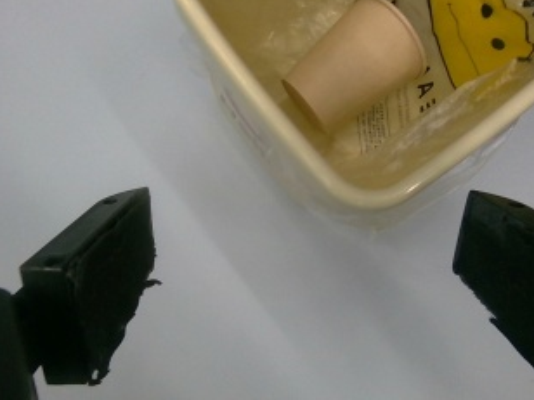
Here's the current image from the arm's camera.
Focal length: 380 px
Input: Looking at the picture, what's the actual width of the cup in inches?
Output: 2.3 in
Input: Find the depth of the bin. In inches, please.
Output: 6.2 in
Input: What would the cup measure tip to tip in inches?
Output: 3.3 in
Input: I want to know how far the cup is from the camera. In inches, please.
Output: 9.8 in
